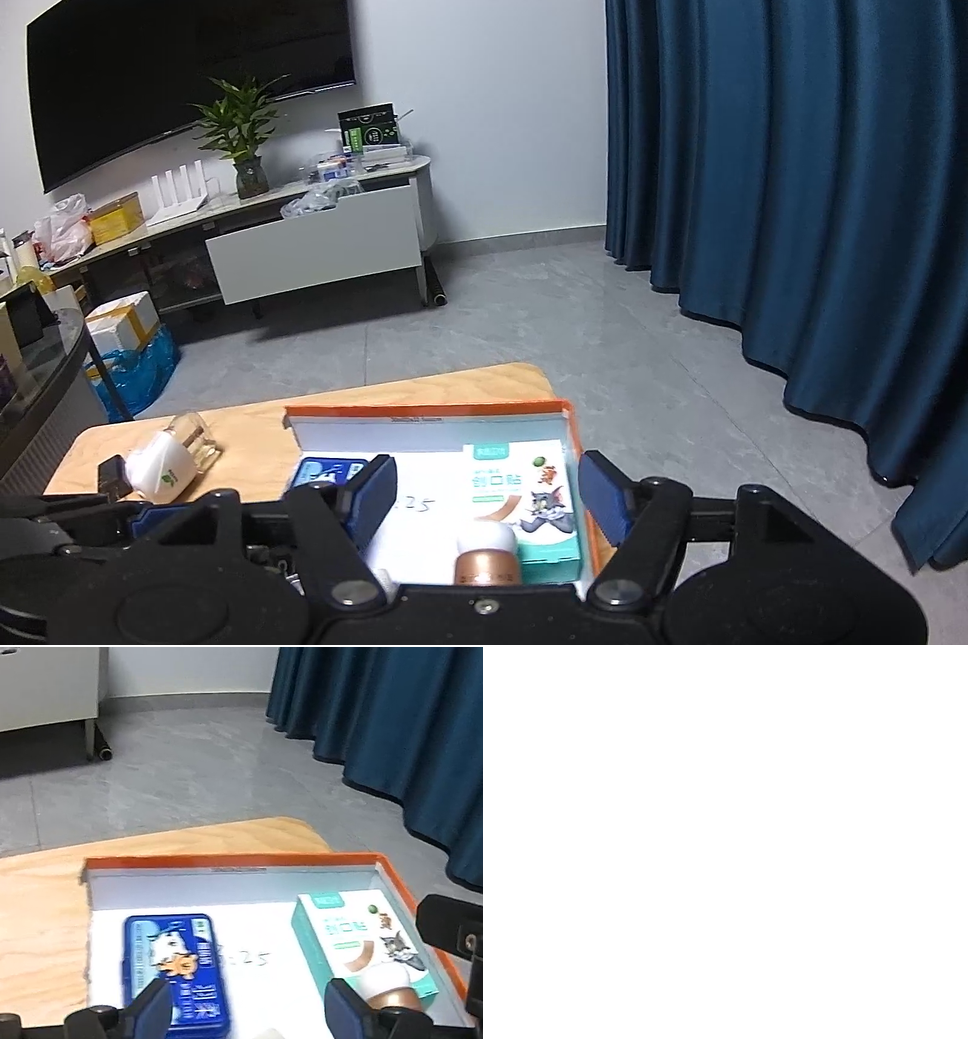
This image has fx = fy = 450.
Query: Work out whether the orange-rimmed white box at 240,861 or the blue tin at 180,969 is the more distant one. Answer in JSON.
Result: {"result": "orange-rimmed white box"}
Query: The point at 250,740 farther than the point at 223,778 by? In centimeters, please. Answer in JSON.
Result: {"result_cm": 27}
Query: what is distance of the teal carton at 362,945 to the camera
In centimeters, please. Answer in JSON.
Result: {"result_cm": 29}
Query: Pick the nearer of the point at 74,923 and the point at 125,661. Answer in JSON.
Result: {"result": "point at 74,923"}
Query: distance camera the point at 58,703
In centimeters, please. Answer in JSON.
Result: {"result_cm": 108}
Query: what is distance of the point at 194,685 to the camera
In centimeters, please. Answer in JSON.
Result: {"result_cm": 173}
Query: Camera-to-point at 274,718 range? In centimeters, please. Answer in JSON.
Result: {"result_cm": 174}
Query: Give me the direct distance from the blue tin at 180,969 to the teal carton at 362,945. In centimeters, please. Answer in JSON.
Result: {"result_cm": 12}
